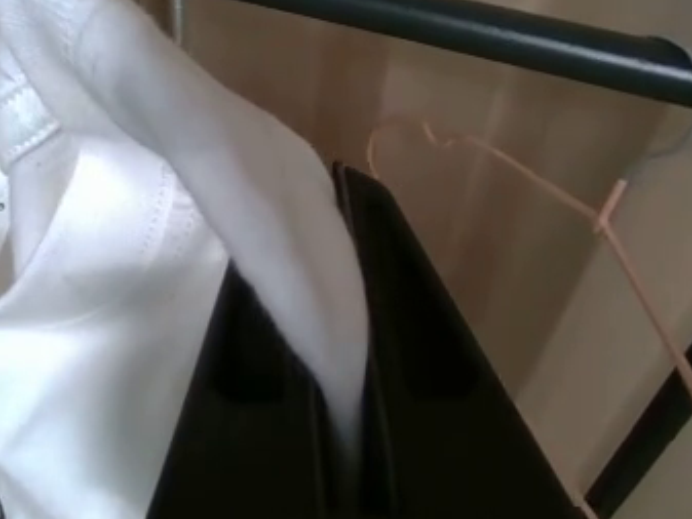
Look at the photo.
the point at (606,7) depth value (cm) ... 46.1
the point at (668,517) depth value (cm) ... 79.9
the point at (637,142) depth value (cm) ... 51.3
